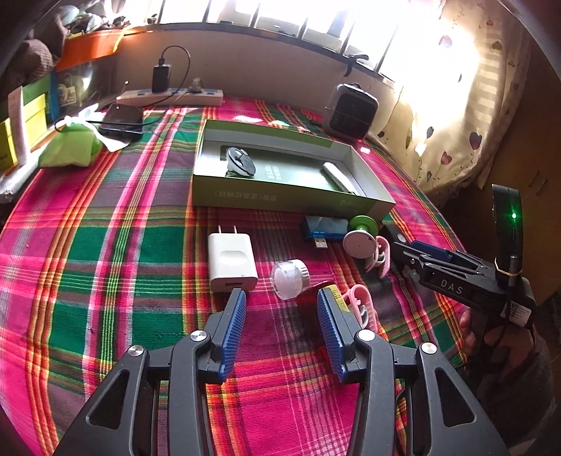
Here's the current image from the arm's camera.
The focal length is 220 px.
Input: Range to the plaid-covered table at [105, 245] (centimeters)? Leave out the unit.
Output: 13.7
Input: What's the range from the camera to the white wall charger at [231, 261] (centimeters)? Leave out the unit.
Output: 14.4
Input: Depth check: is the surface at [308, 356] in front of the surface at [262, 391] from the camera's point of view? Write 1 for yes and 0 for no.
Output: 0
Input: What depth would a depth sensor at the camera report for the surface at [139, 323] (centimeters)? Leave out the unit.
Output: 11.3
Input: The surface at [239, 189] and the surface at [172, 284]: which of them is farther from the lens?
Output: surface at [239, 189]
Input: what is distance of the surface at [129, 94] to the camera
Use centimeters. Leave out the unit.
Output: 31.7
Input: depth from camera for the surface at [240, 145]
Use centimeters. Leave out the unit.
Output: 28.8
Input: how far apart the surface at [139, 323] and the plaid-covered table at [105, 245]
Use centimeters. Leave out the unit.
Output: 7.7
